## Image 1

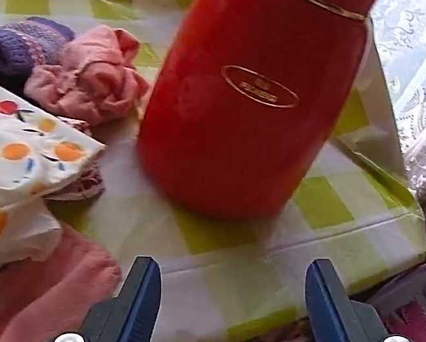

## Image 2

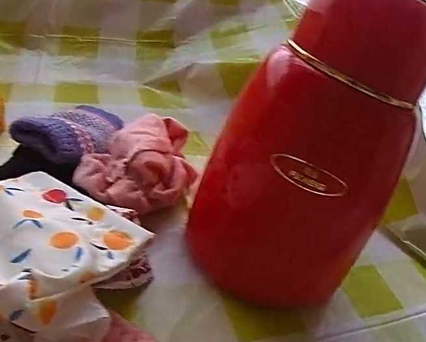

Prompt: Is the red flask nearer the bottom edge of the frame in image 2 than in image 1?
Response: yes

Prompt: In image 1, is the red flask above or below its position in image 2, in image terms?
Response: above

